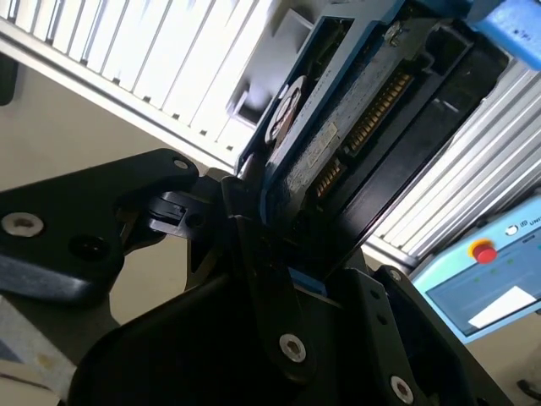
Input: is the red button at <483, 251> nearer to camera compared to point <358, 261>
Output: No.
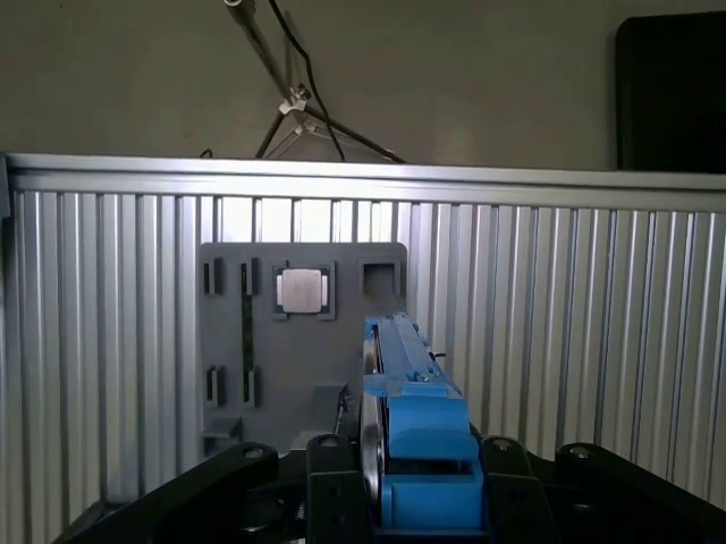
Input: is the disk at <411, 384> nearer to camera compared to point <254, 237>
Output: Yes.
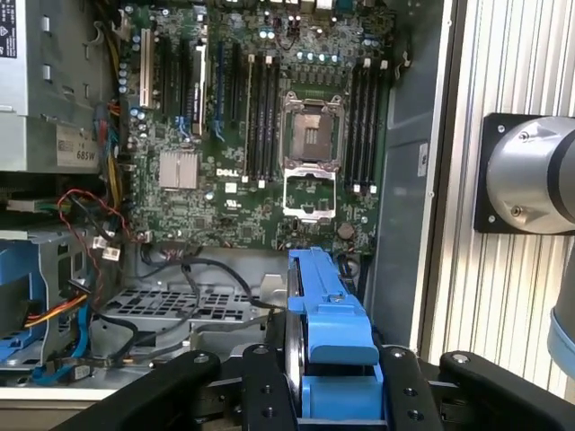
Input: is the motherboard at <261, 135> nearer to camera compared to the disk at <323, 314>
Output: No.
